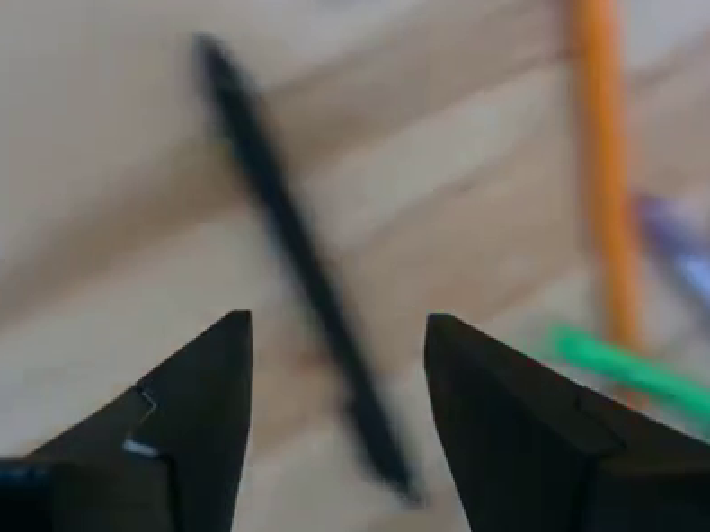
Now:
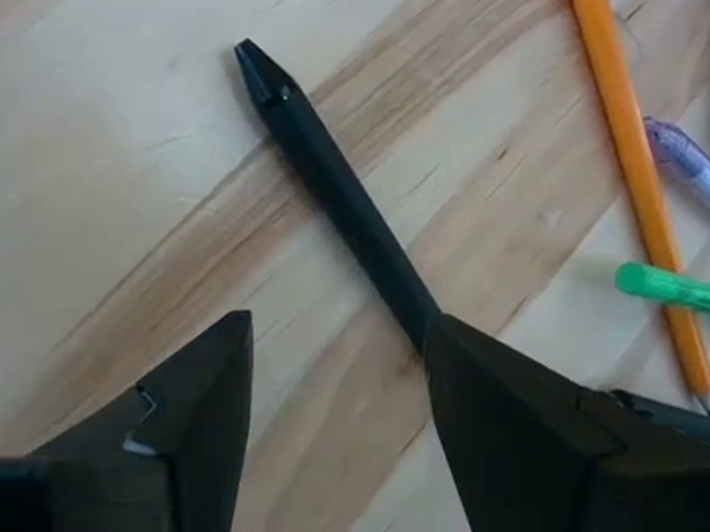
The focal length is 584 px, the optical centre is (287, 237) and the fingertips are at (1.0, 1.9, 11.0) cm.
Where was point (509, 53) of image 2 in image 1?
[497, 91]
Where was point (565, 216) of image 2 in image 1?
[520, 262]
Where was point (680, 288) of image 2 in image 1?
[621, 367]
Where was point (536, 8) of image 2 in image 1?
[538, 52]
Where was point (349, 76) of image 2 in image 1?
[319, 83]
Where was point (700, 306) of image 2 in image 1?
[643, 390]
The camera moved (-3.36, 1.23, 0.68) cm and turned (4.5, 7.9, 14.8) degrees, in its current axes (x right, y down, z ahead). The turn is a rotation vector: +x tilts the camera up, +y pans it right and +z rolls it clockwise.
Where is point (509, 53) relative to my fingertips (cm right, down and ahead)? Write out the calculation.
In image 1: (497, 91)
Lens distortion: small
With the camera's turn undone = (497, 91) rotated by (-4.5, -7.9, -14.8) degrees = (372, 107)
Disparity in x = 372 - 509 = -137 px
Pixels from centre = 372 - 287 = 85 px
Depth = (focal length · move right - pixels from centre · move ahead) / disparity = (584 · (-3.36) - 85 · 0.68) / (-137) = (-1962.24 - 57.8) / (-137) = -2020.04 / (-137) = 14.7 cm
Right of the camera = (x - centre x) · depth / focal length = (509 - 287) · 14.7 / 584 = 5.6 cm
Down from the camera = (y - centre y) · depth / focal length = (53 - 237) · 14.7 / 584 = -4.6 cm
Offset = (right, down, depth) - fingertips = (5.6, -4.6, 14.7) - (1.0, 1.9, 11.0) = (4.6, -6.5, 3.7) cm
Would closing now pinch that exact spot? no
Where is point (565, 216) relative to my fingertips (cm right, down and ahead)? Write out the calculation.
In image 1: (520, 262)
Lens distortion: small
With the camera's turn undone = (520, 262) rotated by (-4.5, -7.9, -14.8) degrees = (437, 258)
Disparity in x = 437 - 565 = -128 px
Pixels from centre = 437 - 287 = 150 px
Depth = (focal length · move right - pixels from centre · move ahead) / disparity = (584 · (-3.36) - 150 · 0.68) / (-128) = (-1962.24 - 102) / (-128) = -2064.24 / (-128) = 16.1 cm
Right of the camera = (x - centre x) · depth / focal length = (565 - 287) · 16.1 / 584 = 7.7 cm
Down from the camera = (y - centre y) · depth / focal length = (216 - 237) · 16.1 / 584 = -0.6 cm
Offset = (right, down, depth) - fingertips = (7.7, -0.6, 16.1) - (1.0, 1.9, 11.0) = (6.7, -2.5, 5.1) cm
Would closing now pinch that exact spot? no
